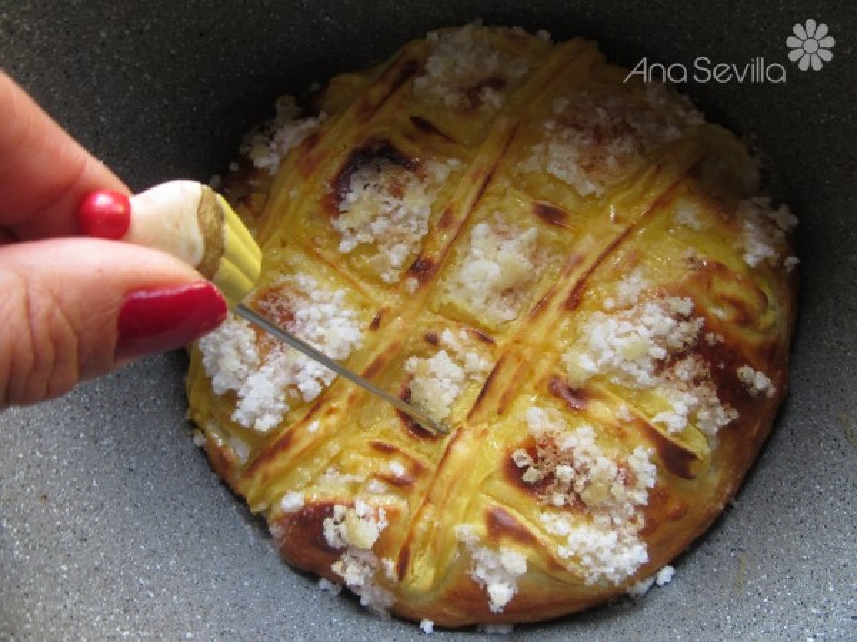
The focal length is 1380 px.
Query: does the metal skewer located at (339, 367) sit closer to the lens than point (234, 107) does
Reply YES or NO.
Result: YES
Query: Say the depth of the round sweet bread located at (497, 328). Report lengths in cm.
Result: 36.8 cm
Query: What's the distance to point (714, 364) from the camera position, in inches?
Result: 14.4 in
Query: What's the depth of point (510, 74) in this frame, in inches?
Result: 15.5 in
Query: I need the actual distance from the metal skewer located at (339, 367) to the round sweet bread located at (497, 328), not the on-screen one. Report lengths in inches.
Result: 1.8 in
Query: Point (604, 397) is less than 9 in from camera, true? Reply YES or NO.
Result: NO
